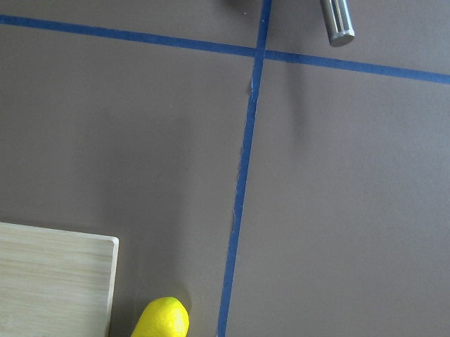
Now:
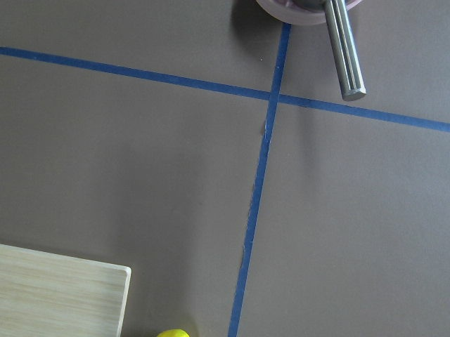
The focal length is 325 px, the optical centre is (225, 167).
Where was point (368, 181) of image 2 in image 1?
[361, 138]
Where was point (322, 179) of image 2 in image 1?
[313, 138]
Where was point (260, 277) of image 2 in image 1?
[252, 242]
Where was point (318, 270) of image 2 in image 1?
[310, 232]
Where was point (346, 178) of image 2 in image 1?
[338, 136]
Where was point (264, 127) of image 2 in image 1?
[250, 86]
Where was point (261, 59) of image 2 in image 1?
[245, 12]
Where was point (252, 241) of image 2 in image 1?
[242, 206]
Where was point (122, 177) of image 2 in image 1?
[104, 145]
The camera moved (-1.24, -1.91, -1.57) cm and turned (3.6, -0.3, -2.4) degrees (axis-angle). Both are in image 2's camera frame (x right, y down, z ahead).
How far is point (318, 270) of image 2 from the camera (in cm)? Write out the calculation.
In image 1: (310, 232)
Lens distortion: small
Without the rotation = (310, 232) rotated by (-3.6, 0.3, 2.4) degrees = (310, 257)
Parallax in y = 257 - 270 = -13 px
Pixels from centre = 257 - 167 = 90 px
Depth = (focal length * move down - pixels from centre * move ahead) / parallax = (325 * (-1.91) - 90 * (-1.57)) / (-13) = (-620.75 - (-141.3)) / (-13) = -479.45 / (-13) = 36.9 cm
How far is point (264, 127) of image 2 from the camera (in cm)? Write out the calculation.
In image 1: (250, 86)
Lens distortion: small
Without the rotation = (250, 86) rotated by (-3.6, 0.3, 2.4) degrees = (254, 108)
Parallax in y = 108 - 127 = -19 px
Pixels from centre = 108 - 167 = -59 px
Depth = (focal length * move down - pixels from centre * move ahead) / parallax = (325 * (-1.91) - (-59) * (-1.57)) / (-19) = (-620.75 - 92.63) / (-19) = -713.38 / (-19) = 37.5 cm
